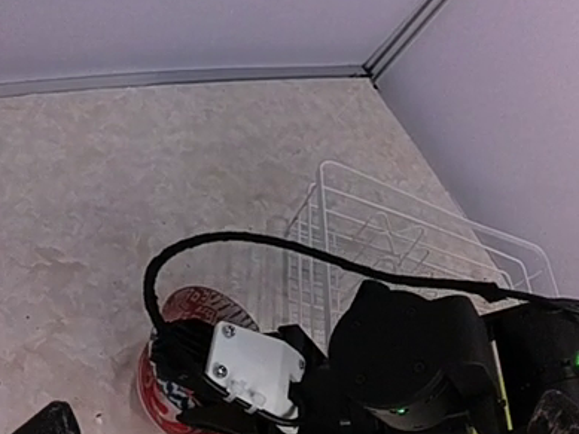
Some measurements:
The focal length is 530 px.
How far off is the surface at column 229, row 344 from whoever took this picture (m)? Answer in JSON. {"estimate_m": 0.28}
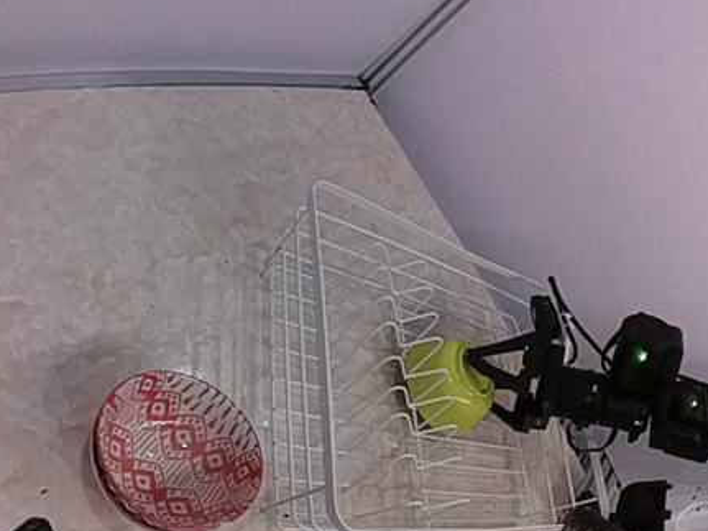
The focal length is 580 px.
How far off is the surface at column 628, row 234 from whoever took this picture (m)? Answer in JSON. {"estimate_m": 0.78}
